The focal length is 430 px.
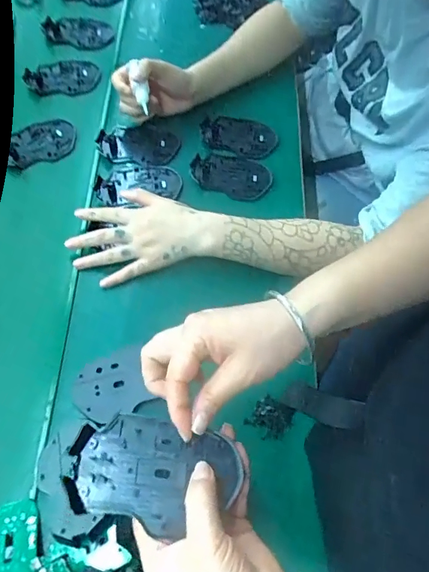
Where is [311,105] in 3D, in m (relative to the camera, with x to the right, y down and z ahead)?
(0.184, -0.343, 0.820)

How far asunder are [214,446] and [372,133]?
0.577 meters

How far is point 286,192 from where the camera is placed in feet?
2.064

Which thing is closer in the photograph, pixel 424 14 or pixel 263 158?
pixel 424 14

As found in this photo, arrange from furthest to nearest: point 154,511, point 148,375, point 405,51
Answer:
point 405,51
point 148,375
point 154,511

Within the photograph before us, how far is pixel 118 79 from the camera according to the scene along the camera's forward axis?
596 millimetres

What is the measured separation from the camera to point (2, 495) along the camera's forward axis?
68.7cm

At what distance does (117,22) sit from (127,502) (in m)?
0.783

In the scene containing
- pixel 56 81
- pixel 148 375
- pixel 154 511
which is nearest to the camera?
pixel 154 511

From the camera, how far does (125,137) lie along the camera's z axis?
0.646 meters

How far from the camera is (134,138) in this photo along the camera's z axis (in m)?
0.650

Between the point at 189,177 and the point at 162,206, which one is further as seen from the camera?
the point at 189,177

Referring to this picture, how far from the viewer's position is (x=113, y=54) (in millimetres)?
744

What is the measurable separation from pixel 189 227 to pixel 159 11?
1.653ft

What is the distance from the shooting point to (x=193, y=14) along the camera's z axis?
31.01 inches

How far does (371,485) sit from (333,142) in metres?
0.650

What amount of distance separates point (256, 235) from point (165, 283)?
0.423ft

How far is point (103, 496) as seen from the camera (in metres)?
0.292

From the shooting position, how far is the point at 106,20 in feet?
2.515

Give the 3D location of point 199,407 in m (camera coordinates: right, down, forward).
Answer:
(-0.010, 0.085, 0.304)

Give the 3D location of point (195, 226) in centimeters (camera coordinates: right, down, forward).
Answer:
(-2.4, -7.4, 53.9)

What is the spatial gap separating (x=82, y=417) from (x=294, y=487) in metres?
0.239

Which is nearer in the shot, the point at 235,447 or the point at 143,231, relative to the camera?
the point at 235,447
